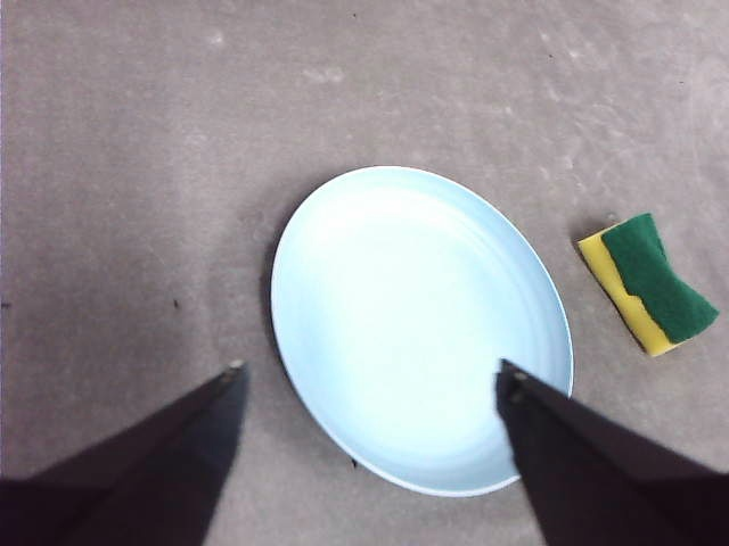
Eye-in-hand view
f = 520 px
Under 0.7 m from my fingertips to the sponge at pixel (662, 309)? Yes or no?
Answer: yes
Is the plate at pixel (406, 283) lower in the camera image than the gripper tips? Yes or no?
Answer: No.
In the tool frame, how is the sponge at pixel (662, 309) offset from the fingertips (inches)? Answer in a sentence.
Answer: The fingertips will meet the sponge at pixel (662, 309) after a gripper-frame move of 8 in to the right, 4 in down and 9 in forward.
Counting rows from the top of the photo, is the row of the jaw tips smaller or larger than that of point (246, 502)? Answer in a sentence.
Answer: The row number is smaller for the jaw tips.
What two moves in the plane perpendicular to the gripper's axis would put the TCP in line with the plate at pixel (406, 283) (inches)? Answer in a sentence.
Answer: The in-plane displacement from the gripper axis to the plate at pixel (406, 283) amounts to 1 in to the right and 2 in down.
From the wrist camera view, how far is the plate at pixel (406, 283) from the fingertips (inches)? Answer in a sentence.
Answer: The plate at pixel (406, 283) sits 8 in from the gripper's fingertips.
